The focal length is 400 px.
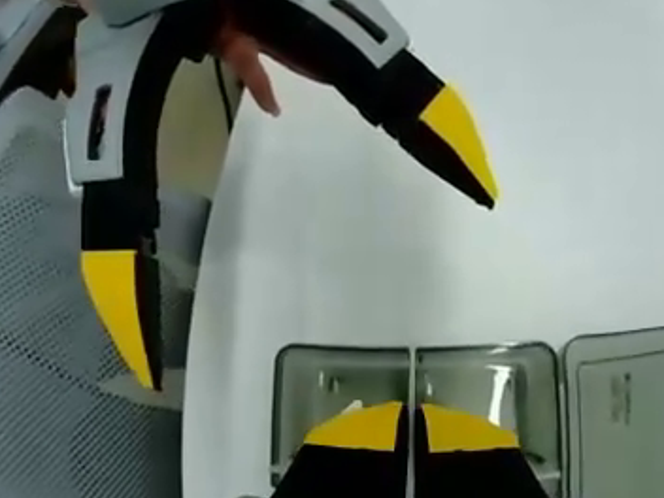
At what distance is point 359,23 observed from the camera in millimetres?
133

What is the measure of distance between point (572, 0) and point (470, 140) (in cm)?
28.0

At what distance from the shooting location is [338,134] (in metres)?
0.259

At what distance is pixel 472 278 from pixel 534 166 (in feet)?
0.269

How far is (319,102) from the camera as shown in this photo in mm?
276

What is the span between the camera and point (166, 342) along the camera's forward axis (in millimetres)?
247

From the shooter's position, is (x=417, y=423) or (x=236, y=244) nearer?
(x=417, y=423)

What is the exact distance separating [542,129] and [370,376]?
18.5 cm

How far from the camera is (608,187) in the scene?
0.641ft

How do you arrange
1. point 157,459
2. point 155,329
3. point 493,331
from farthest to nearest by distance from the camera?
point 157,459 → point 493,331 → point 155,329

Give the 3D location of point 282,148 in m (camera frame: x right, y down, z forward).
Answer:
(-0.036, -0.068, 0.267)

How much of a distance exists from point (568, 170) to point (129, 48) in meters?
0.236

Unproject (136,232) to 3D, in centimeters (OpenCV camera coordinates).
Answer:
(-6.2, -0.4, 11.5)

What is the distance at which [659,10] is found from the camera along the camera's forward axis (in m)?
0.239

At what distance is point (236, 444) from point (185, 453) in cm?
3.7

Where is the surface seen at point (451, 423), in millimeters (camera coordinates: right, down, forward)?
(30, 47, 95)

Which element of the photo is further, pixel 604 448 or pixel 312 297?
pixel 312 297

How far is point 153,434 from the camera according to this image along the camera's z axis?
0.236m

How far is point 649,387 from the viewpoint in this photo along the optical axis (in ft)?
0.423

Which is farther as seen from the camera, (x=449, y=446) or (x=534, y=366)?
(x=534, y=366)

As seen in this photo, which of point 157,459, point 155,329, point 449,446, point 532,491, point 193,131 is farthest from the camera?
point 193,131

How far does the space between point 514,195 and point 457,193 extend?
0.110 ft

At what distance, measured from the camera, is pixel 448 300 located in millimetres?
199
